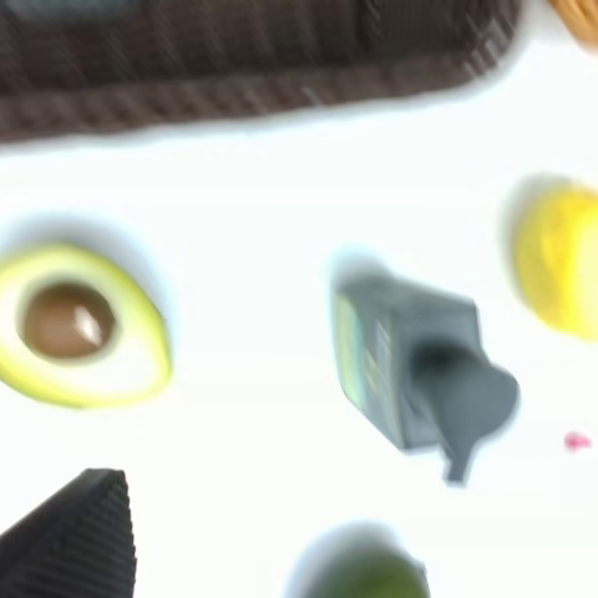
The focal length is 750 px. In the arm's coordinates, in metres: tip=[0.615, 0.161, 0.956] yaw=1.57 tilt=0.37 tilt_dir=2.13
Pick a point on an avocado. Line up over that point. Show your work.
Avocado: at (70, 325)
Where the gripper would land: (191, 265)
Offset right in the picture ≈ -0.053 m
Offset up in the picture ≈ -0.015 m
Picture right, in the arm's axes = (cos(yaw), sin(yaw)) = (cos(1.57), sin(1.57)) = (0.001, 1.000)
Picture up, in the arm's axes = (-sin(yaw), cos(yaw)) = (-1.000, 0.001)
Move = offset right × picture right + offset up × picture up = -0.053 × (0.001, 1.000) + (-0.015) × (-1.000, 0.001) = (0.015, -0.053) m
Goal = tip + move = (0.615, 0.161) + (0.015, -0.053) = (0.630, 0.108) m
Distance to move = √(0.015² + (-0.053)²) = 0.055 m
Already lined up (within 0.02 m)? 0.055 ≥ 0.02, so no
